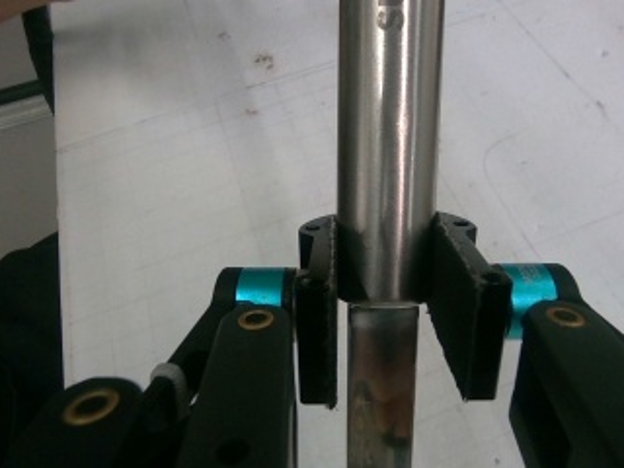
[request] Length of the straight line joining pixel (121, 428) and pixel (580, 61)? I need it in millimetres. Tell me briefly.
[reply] Close to 372 mm.
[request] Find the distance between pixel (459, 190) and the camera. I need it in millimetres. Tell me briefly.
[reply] That's 266 mm.
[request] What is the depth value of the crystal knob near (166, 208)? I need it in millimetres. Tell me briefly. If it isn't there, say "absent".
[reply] absent
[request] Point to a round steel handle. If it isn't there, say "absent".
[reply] (385, 147)
